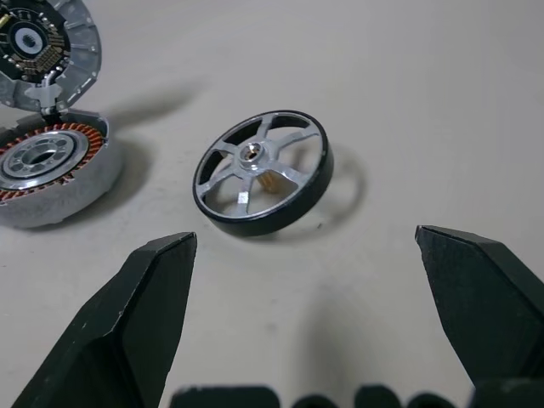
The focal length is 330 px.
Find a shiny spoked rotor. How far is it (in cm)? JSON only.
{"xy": [253, 152], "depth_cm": 18.9}
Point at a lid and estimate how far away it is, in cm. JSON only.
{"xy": [49, 40], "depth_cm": 21.5}
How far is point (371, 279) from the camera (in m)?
0.159
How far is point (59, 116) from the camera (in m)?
0.239
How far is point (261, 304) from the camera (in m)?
0.156
